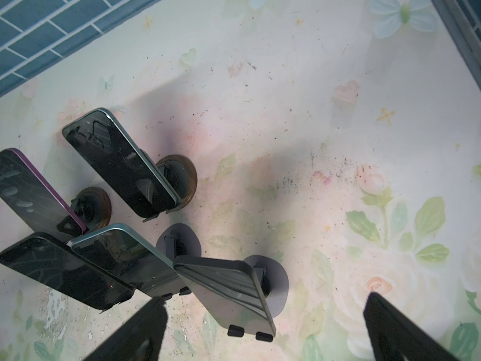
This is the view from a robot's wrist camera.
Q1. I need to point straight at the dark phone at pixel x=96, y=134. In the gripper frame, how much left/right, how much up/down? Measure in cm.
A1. Go 20.1 cm left and 3.0 cm up.

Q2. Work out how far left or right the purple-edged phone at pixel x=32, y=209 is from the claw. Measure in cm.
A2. Maybe 35.6 cm left.

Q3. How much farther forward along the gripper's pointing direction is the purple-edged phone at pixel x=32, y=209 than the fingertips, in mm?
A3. About 211 mm along the axis.

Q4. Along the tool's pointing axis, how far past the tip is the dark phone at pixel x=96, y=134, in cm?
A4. Close to 19.2 cm.

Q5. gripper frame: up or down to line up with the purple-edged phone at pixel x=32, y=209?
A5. It's down in the gripper's frame.

